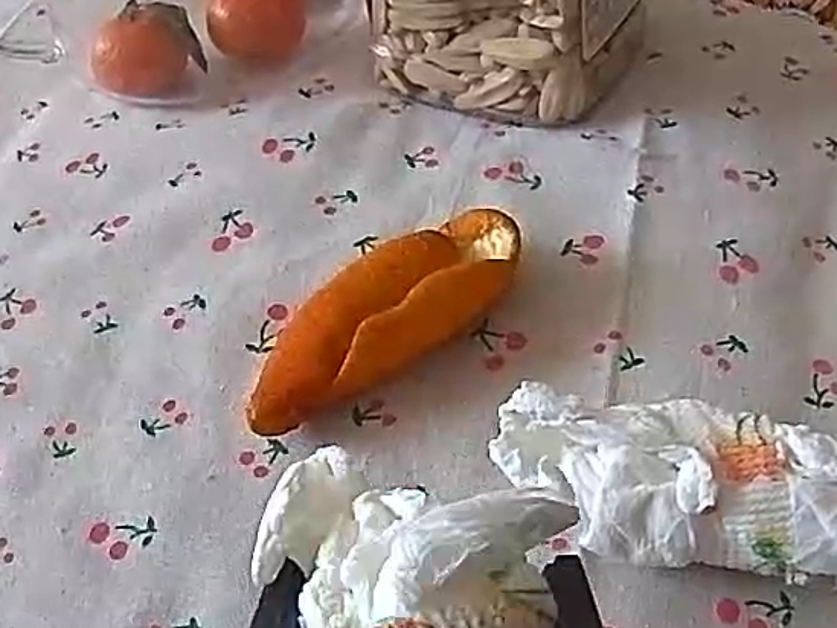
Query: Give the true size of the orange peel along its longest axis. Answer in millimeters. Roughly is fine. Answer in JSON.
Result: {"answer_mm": 86}
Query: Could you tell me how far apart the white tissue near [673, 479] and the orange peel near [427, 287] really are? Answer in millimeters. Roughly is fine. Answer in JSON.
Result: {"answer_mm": 83}
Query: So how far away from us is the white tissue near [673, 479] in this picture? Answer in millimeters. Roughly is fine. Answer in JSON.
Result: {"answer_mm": 198}
